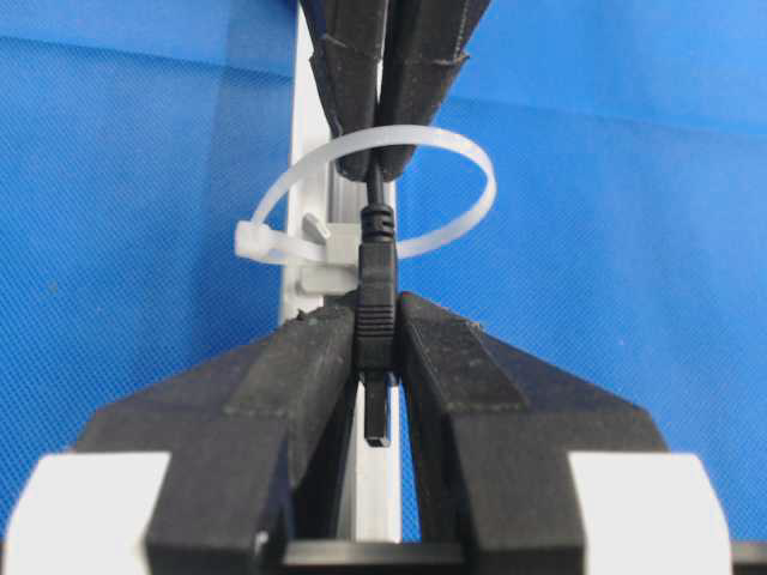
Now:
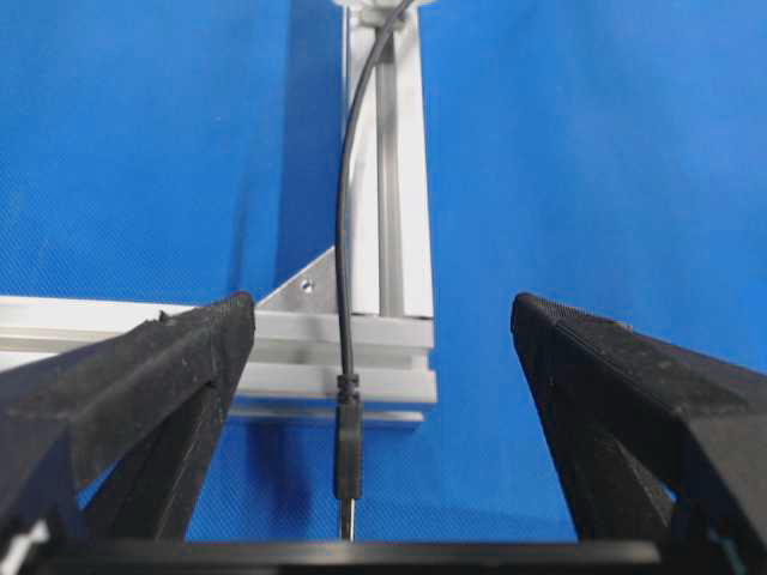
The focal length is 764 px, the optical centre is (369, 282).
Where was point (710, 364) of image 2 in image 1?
on the gripper
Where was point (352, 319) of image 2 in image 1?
out of view
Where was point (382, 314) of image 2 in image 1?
out of view
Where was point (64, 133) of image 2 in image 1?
out of view
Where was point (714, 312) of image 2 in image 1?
out of view
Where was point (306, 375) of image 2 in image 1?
out of view
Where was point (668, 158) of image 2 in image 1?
out of view
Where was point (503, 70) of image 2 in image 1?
[546, 304]
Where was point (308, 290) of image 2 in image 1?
out of view
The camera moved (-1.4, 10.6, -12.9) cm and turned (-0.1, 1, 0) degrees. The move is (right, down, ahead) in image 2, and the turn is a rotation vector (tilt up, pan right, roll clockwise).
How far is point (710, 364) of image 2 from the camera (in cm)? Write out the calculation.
Match in image 1: it moves with the camera, so can't triangulate
Depth ≈ 10.0 cm
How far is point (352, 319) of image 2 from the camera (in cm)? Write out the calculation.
Match in image 1: out of view, so can't triangulate
Depth ≈ 25.3 cm
